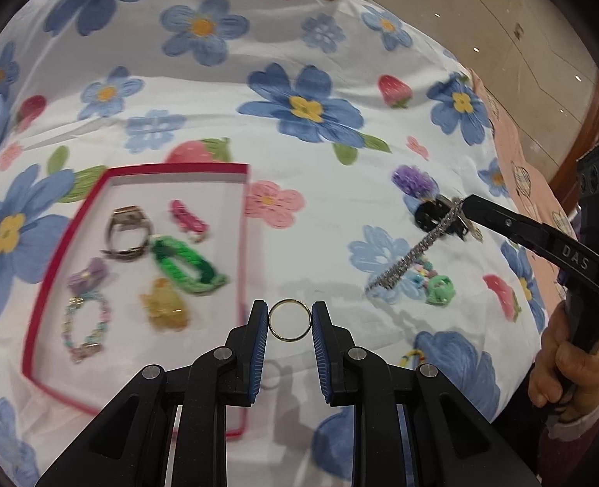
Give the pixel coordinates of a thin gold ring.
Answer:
(289, 321)

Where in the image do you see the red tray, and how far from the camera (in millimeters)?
[239,240], 242 millimeters

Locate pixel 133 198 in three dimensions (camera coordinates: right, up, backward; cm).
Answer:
(-21.1, 5.8, -24.8)

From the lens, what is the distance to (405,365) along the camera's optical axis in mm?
183

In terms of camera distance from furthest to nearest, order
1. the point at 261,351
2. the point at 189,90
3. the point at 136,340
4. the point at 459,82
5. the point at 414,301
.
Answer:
the point at 459,82
the point at 189,90
the point at 414,301
the point at 136,340
the point at 261,351

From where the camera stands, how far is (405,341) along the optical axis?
0.21m

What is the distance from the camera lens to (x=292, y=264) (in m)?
0.24

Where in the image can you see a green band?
(186,266)

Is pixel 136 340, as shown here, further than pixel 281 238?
No

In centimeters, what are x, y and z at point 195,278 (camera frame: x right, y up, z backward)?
(-9.4, -3.2, -20.3)

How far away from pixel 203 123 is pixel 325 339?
39.4cm

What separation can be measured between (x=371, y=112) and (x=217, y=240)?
1.713 feet

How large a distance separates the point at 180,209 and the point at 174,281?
8.6cm

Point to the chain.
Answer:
[412, 256]

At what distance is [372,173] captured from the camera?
0.39 m

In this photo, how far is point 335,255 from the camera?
0.26 m

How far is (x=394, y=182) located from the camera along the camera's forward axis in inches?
15.78

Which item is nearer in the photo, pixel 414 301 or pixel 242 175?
pixel 414 301

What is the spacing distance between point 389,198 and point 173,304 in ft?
1.09

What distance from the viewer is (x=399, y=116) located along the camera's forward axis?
1.830 feet

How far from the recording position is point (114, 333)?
5.94 inches
